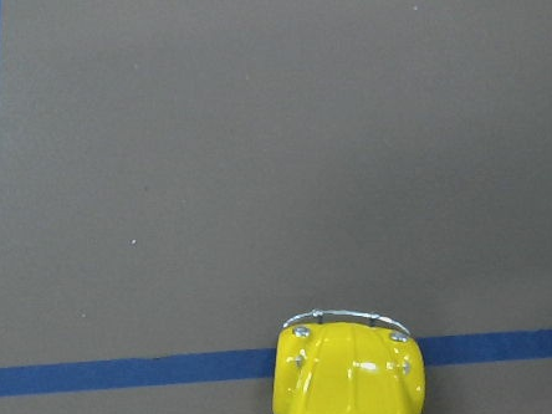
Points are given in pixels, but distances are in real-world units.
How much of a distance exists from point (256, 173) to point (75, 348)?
0.305 ft

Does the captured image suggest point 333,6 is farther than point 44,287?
Yes

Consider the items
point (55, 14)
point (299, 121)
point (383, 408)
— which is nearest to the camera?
point (383, 408)

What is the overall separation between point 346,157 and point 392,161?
18 mm

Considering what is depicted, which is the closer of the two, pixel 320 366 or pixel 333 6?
pixel 320 366

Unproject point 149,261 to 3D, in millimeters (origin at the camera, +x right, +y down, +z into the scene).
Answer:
(-47, 21, 230)

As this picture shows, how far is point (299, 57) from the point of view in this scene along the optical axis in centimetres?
24.7

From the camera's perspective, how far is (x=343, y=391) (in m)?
0.178

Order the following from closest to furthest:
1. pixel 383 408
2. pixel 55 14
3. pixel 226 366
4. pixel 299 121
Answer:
pixel 383 408 < pixel 226 366 < pixel 299 121 < pixel 55 14

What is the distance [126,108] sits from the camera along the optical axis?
0.812 ft

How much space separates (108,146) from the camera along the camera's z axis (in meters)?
0.244

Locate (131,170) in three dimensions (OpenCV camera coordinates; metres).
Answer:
(-0.056, -0.014, 0.240)

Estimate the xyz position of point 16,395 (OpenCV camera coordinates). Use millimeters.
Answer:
(-93, 68, 220)

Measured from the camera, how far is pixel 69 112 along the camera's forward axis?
0.249 metres

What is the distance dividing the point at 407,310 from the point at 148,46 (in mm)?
147

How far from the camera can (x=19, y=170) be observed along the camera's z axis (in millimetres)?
244

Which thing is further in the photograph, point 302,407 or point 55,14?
point 55,14

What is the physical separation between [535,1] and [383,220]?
111mm

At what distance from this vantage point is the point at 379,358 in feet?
0.601

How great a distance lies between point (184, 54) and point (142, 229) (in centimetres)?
7.4

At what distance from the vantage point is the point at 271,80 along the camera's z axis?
245mm

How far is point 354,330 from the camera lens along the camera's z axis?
19.3 cm

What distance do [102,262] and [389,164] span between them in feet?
0.376
